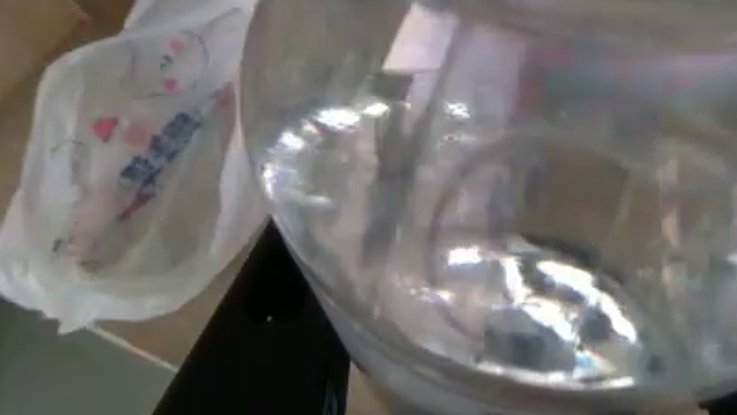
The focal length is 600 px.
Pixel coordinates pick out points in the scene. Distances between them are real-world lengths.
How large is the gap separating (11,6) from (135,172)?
12.89 inches

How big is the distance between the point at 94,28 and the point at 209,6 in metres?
0.345

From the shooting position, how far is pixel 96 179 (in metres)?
0.598

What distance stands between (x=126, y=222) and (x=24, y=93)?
0.329 m

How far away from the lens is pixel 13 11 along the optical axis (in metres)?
0.789

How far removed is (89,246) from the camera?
0.590m

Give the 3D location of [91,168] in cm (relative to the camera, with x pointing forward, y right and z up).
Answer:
(59.7, -25.4, 3.7)

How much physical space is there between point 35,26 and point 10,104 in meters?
0.104

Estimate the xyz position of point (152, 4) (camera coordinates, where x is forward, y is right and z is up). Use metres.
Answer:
(0.559, -0.192, 0.183)

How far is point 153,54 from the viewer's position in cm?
62.7

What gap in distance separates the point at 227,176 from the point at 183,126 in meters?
0.197

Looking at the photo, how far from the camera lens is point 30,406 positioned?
1476 millimetres

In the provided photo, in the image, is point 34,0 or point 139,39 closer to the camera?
point 139,39

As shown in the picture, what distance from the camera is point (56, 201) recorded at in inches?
21.61

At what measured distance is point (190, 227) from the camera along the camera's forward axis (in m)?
0.602

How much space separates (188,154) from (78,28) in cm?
33.1

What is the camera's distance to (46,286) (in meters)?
0.488

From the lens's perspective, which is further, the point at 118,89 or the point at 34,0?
the point at 34,0

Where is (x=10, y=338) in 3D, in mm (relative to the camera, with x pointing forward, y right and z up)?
(1613, -856, -312)

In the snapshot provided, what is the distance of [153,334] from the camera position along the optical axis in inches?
21.86
